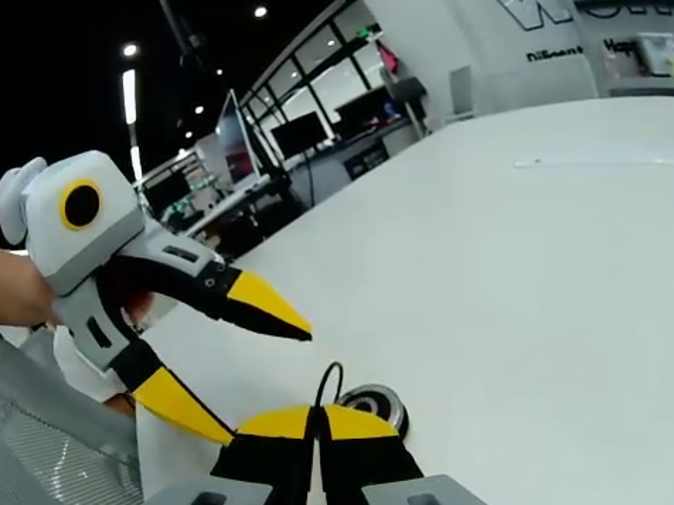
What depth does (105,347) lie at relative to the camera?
0.111m

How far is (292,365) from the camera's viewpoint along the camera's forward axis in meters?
0.226

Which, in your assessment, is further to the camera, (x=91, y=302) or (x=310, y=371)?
(x=310, y=371)

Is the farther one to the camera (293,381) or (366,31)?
(366,31)

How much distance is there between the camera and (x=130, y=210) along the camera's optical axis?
0.481ft

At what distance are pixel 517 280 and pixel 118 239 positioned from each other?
271 millimetres

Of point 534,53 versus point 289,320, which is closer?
point 289,320

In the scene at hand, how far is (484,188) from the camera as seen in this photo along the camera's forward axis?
1.180 feet

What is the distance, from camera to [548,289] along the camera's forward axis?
16.8 cm

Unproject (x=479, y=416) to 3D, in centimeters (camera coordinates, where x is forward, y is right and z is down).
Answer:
(12.2, 7.3, 8.1)

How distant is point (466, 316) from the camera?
190mm

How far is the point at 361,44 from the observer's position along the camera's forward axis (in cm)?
281.6

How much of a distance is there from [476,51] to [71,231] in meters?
2.341

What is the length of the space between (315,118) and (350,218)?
2.406 metres

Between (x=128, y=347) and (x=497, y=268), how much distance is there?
0.253m

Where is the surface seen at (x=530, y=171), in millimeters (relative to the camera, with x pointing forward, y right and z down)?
(339, 267, -110)

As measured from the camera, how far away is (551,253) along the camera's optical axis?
7.67 inches
